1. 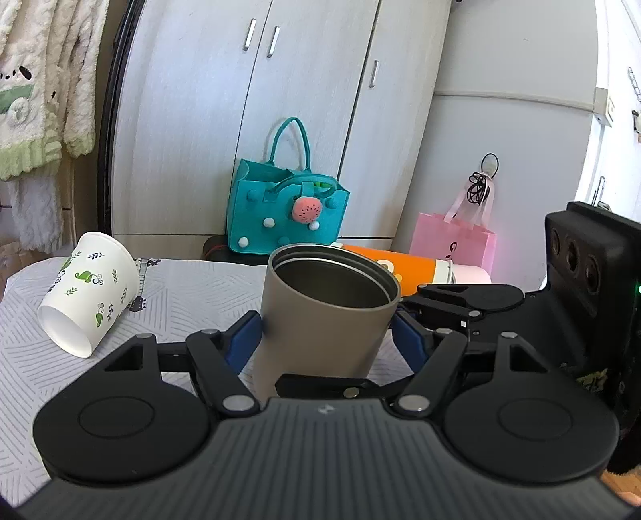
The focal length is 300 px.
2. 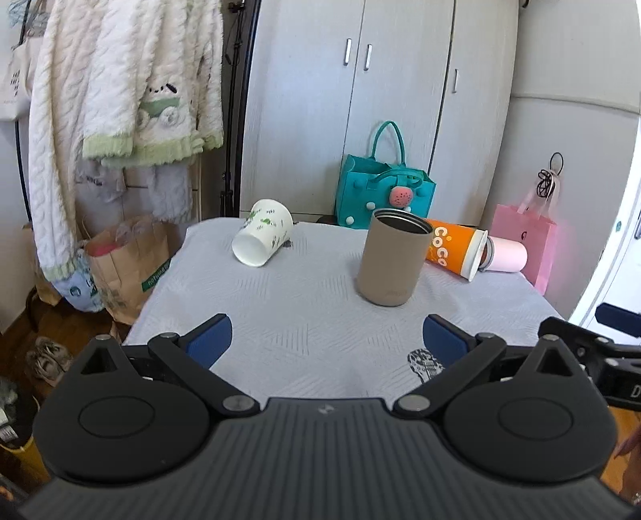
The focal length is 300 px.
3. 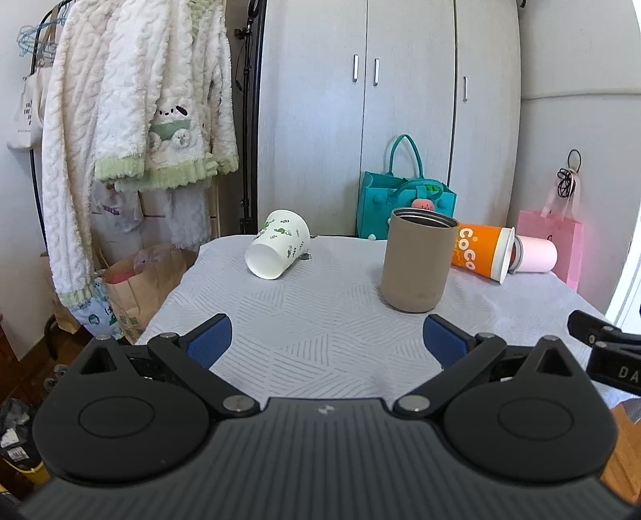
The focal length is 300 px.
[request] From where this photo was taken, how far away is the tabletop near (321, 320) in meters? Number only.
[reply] 0.30
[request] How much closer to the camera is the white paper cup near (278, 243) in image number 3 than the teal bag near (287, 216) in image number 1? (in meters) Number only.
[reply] 0.36
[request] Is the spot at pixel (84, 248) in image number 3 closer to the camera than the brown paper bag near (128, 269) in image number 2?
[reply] yes
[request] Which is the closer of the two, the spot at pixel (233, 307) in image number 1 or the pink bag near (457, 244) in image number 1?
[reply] spot at pixel (233, 307) in image number 1
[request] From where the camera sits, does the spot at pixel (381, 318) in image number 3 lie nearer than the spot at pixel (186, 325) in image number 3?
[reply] no
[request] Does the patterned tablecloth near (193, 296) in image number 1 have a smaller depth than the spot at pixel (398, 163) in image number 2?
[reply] yes
